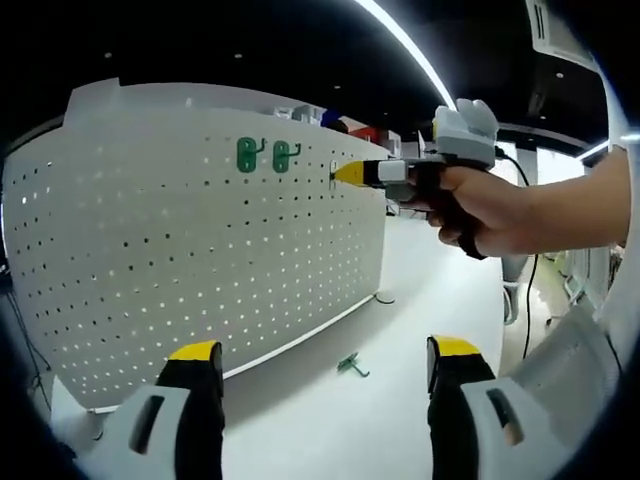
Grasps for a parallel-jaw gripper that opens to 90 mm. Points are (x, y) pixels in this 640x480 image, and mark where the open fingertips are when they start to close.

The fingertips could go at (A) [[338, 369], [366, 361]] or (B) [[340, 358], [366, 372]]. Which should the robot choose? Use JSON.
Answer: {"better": "B", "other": "slips"}

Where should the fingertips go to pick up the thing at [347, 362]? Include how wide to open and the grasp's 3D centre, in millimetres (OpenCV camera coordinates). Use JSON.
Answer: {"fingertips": [[336, 361], [364, 367]], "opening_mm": 48, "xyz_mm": [45, 195, 303]}

